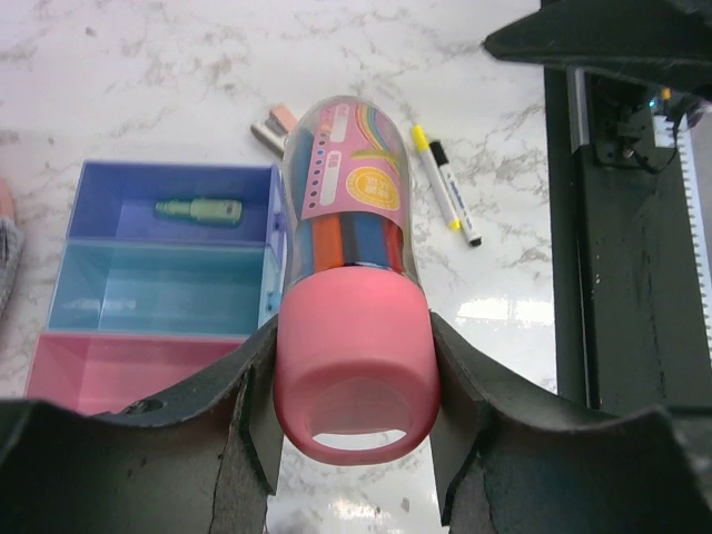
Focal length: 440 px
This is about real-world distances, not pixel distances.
The segment joining the spot at (205, 333) and the spot at (125, 348) has a length of 0.069 m.
In this image, the depth of the spot at (560, 117) is roughly 0.496 m.
Looking at the spot at (465, 157) and the spot at (125, 348), the camera sits closer to the spot at (125, 348).
In the depth comparison of the spot at (278, 493) and the spot at (61, 170), the closer one is the spot at (278, 493).
The distance between the camera and the spot at (31, 243) comes out to 0.422 m.
The spot at (205, 333) has a depth from the camera of 0.403 m.
